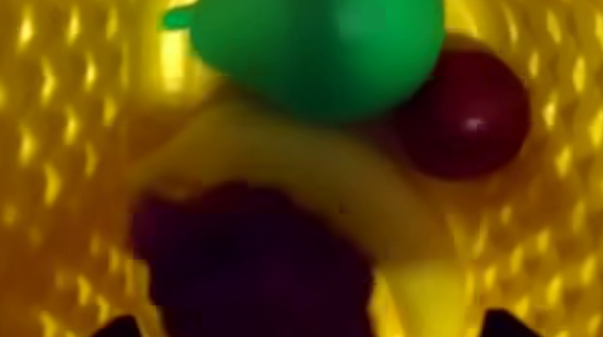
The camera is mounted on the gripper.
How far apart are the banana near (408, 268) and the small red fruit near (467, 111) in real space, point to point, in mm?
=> ~58 millimetres
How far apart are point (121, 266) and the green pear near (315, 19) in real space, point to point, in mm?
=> ~108 millimetres
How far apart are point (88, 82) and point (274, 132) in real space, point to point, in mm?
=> ~60 millimetres
